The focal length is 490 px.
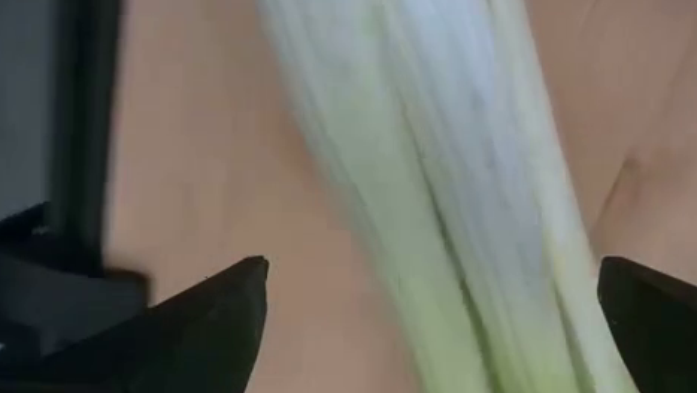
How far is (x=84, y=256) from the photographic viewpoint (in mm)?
172

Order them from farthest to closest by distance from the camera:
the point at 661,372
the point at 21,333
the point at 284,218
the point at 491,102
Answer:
1. the point at 21,333
2. the point at 284,218
3. the point at 491,102
4. the point at 661,372

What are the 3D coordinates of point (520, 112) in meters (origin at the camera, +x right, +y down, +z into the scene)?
(0.047, -0.023, 0.127)

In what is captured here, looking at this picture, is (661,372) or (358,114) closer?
(661,372)

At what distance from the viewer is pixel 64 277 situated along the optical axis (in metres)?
0.167

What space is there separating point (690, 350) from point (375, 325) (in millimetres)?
104

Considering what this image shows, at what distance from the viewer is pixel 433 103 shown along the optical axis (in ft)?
0.424

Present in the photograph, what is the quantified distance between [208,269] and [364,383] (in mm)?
68

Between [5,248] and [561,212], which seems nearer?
[561,212]

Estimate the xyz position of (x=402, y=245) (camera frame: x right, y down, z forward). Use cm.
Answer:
(1.7, 1.5, 14.7)

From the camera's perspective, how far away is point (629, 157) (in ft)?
0.432

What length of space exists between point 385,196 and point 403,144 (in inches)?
0.66

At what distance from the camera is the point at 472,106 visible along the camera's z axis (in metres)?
0.128

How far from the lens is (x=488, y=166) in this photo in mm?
132

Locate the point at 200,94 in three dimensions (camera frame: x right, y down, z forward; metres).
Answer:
(-0.043, -0.030, 0.147)

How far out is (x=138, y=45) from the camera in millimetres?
145

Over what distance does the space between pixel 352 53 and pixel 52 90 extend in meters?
0.094

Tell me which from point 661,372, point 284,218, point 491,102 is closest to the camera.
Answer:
point 661,372

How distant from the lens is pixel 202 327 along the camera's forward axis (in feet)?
0.256

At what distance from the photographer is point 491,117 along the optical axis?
128 mm

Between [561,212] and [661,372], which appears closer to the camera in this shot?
[661,372]

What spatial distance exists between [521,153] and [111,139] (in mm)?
125
